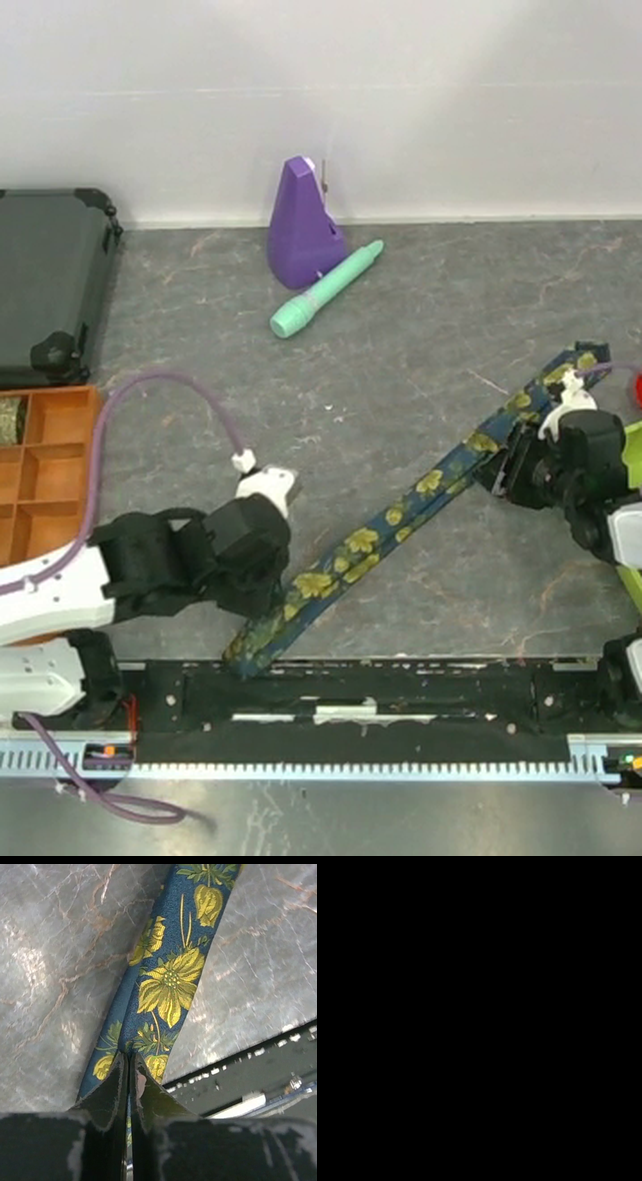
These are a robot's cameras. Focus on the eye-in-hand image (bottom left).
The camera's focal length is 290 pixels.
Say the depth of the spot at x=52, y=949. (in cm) 18.0
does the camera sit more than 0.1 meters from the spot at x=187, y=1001 yes
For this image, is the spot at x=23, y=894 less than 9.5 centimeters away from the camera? no
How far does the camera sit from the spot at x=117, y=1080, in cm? 10.3
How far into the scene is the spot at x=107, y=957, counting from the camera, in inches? 7.5
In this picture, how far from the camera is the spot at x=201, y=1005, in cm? 22.1
